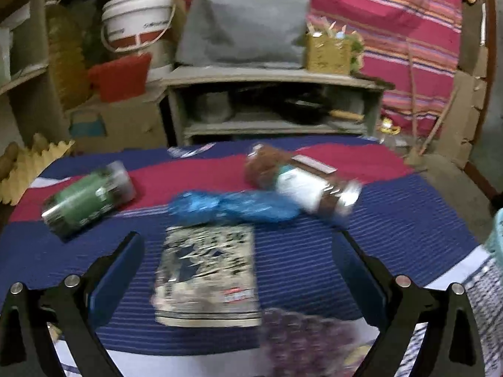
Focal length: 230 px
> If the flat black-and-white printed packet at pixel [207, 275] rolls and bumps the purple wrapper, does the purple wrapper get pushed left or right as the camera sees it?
right
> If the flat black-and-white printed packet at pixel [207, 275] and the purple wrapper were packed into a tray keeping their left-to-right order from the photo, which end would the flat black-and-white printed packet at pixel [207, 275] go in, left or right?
left
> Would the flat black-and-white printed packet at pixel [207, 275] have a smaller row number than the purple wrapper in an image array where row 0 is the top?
yes
